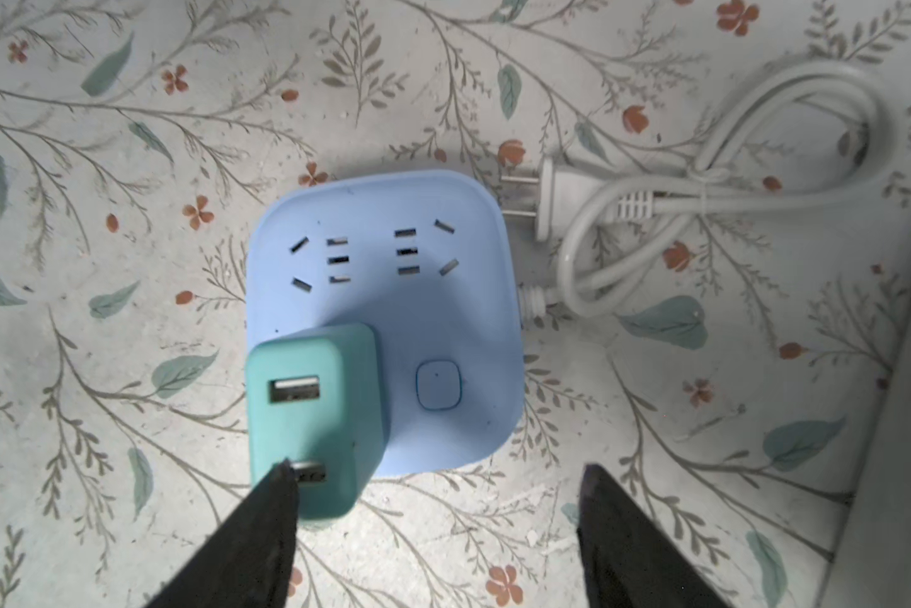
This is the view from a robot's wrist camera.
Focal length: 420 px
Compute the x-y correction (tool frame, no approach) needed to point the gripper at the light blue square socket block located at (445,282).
0.4 cm to the right, 0.9 cm up

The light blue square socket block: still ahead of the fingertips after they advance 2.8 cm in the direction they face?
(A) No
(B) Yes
(B)

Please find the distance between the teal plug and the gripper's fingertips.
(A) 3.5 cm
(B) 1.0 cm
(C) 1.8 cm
(A)

